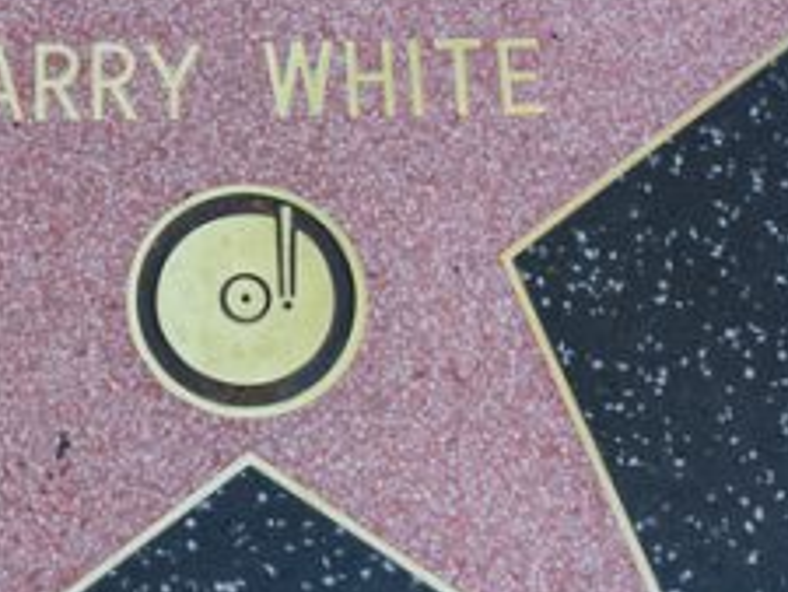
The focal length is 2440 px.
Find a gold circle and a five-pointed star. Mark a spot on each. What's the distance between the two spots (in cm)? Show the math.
Gold circle: at (246, 299), depth ~ 152.4 cm
Five-pointed star: at (92, 187), depth ~ 153.9 cm
Gap across the image ~ 11.9 cm
Depth gap = 153.9 - 152.4 = 1.5 cm
Total distance = sqrt(gap across the image**2 + depth gap**2) = sqrt(11.9**2 + 1.5**2) = 12.0 cm
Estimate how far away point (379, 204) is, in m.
1.542
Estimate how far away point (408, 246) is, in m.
1.535
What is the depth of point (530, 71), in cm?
156.4
